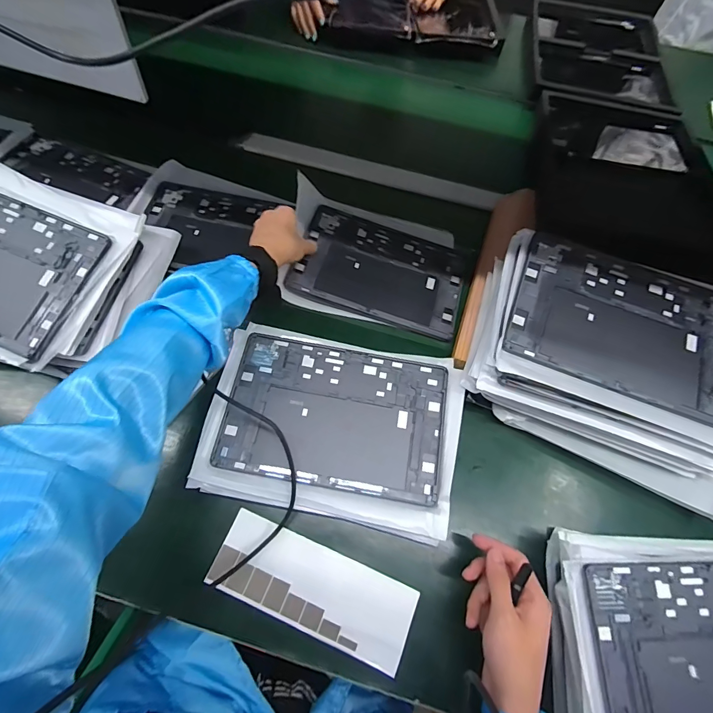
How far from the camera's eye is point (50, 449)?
0.849 feet

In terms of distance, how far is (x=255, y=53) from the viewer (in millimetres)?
878

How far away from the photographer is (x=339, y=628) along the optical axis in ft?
1.32

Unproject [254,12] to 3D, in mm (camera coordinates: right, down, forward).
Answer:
(-229, -774, 867)

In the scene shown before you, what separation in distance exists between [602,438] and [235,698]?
54.4 centimetres

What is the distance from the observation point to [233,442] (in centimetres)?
44.0

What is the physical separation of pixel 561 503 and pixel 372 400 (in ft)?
0.92

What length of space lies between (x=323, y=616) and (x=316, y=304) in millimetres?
375

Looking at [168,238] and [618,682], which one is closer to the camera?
[618,682]

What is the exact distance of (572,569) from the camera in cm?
36.9

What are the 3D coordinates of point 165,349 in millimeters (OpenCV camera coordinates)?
(-164, -6, 331)

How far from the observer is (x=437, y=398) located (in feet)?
1.55

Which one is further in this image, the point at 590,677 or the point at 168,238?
the point at 168,238

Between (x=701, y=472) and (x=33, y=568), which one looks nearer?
(x=33, y=568)

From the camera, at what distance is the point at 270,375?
18.65 inches

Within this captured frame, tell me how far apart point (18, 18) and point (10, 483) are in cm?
71.7

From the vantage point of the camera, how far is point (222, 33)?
82.6cm

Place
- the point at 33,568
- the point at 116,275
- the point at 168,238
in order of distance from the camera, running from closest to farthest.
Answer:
the point at 33,568 < the point at 116,275 < the point at 168,238

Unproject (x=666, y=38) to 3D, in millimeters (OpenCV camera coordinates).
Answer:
(927, -952, 1152)

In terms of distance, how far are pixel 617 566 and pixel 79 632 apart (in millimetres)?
443

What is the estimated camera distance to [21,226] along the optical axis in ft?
1.58

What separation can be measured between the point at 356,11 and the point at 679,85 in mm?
1125

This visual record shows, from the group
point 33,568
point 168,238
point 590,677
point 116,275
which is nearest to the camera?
point 33,568
